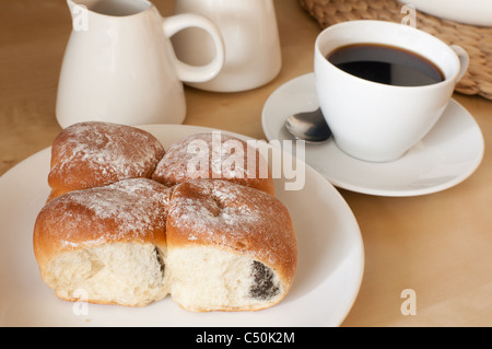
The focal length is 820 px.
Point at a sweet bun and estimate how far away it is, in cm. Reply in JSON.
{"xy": [105, 243], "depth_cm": 42.5}
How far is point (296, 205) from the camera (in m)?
0.511
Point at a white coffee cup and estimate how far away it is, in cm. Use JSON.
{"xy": [381, 103], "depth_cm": 52.1}
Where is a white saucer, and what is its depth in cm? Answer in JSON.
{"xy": [393, 176], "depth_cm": 55.1}
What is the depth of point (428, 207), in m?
0.548
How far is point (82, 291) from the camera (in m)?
0.440
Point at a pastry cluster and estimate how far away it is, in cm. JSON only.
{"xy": [162, 221], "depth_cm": 44.6}
